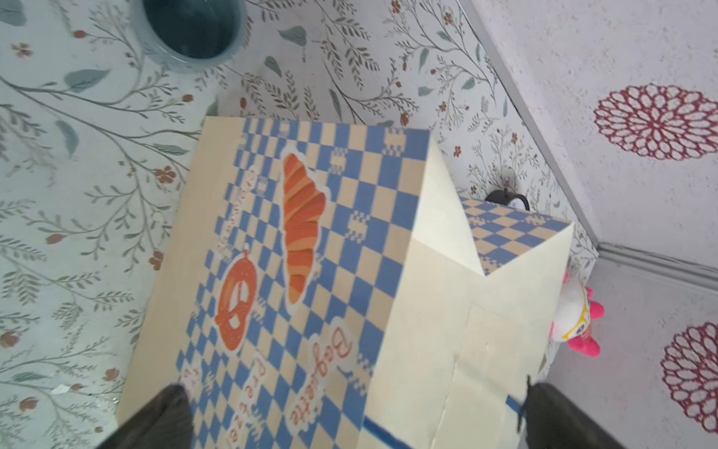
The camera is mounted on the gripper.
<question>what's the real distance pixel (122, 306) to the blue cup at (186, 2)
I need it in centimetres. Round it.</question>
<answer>26 centimetres</answer>
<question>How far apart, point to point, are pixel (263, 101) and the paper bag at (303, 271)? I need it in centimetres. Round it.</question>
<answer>25 centimetres</answer>
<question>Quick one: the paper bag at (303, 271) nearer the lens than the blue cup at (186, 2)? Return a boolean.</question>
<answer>true</answer>
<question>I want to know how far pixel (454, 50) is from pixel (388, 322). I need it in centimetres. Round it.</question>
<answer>46 centimetres</answer>
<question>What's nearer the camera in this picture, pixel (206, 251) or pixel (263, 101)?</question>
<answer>pixel (206, 251)</answer>
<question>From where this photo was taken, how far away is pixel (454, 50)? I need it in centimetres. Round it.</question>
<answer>49 centimetres</answer>
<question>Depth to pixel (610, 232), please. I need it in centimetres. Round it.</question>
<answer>89 centimetres</answer>
